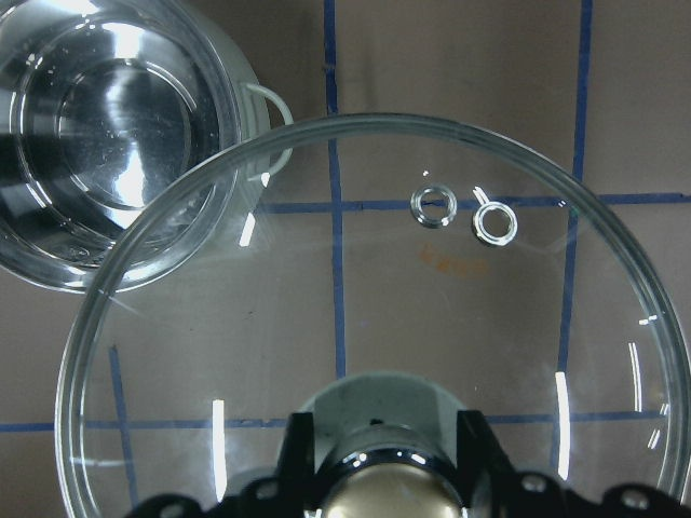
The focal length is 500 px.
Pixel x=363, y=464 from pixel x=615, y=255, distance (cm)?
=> 13.0 cm
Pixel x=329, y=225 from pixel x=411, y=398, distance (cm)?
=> 35.5 cm
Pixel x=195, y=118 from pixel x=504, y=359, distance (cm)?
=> 38.5 cm
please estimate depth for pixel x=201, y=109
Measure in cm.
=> 43.5 cm
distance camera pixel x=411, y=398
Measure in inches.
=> 6.2 in
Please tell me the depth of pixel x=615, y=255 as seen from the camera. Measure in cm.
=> 19.4 cm
